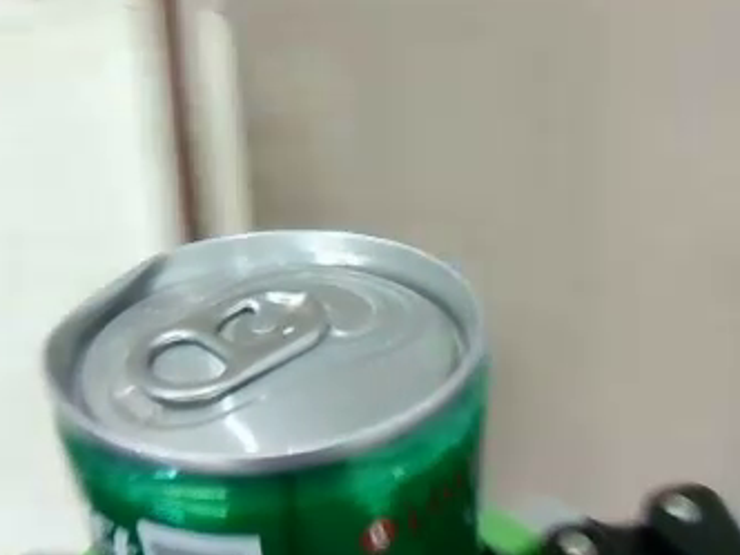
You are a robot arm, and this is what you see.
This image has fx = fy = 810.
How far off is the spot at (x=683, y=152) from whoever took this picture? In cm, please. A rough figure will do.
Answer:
44 centimetres.
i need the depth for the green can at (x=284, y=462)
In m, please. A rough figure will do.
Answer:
0.09 metres.
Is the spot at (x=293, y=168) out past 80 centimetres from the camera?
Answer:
No.
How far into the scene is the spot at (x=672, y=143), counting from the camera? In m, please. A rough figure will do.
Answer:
0.44 metres.
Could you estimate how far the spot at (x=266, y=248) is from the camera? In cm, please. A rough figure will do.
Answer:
13 centimetres.
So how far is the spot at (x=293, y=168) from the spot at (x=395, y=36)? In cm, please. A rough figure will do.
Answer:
9 centimetres.
